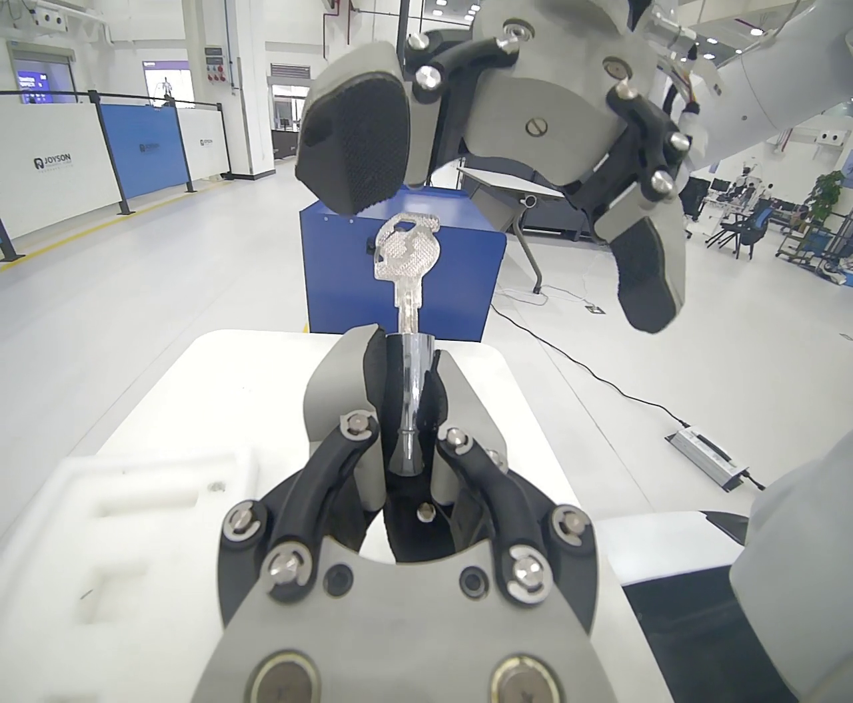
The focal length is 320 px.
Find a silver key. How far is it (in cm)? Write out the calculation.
Position in the image: (404, 257)
Edges: (374, 272), (426, 272)
Size in pixels = 426 - 374 = 52 px
Real size ≈ 2.1 cm
Distance = focal length · real size / size in pixels = 320 · 2.1 / 52 = 12.9 cm
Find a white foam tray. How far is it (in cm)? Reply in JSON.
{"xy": [110, 604], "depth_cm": 23.0}
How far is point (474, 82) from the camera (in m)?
0.11
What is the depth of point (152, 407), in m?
0.44
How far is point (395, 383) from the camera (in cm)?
11.0
